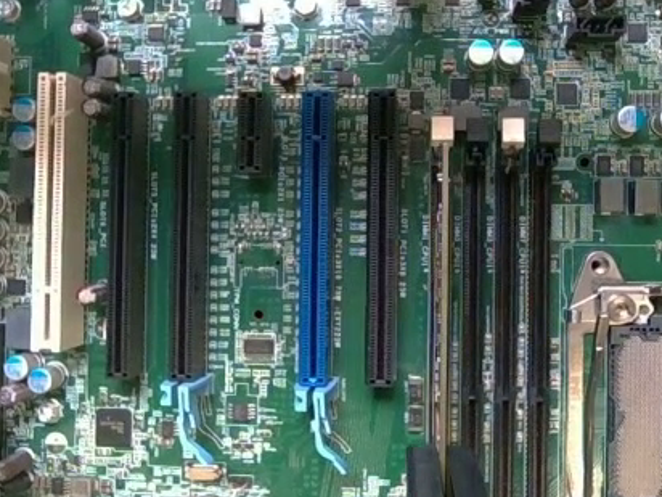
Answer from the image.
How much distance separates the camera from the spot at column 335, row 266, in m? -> 0.204 m.
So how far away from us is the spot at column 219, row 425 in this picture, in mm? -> 210 mm.
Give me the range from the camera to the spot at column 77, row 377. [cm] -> 21.6 cm.
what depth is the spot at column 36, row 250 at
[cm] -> 20.2 cm.
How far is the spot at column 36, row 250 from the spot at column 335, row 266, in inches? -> 3.6 in.
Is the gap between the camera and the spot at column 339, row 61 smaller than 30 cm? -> Yes.
